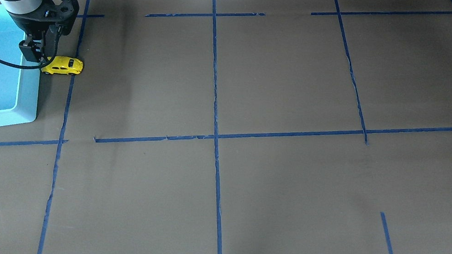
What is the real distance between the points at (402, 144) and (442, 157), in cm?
11.0
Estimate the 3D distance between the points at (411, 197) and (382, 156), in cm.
11.7
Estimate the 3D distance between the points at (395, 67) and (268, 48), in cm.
38.5
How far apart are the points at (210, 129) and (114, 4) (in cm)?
51.8
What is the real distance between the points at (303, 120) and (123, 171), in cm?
48.2
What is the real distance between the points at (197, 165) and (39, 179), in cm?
38.4
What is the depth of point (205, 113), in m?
0.86
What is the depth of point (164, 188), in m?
0.78
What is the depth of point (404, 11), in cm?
103.3
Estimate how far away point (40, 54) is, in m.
0.75
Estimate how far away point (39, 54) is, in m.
0.75
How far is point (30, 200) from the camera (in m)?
0.75
